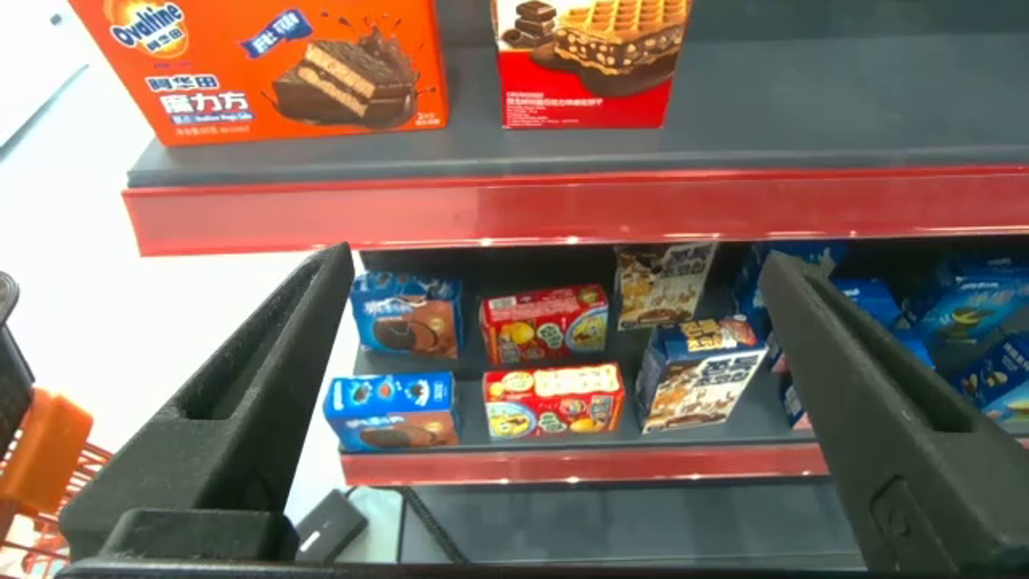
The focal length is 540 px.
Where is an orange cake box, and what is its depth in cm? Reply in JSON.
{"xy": [264, 65], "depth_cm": 27.9}
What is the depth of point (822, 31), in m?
0.39
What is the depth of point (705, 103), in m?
0.33
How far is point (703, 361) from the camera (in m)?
0.51
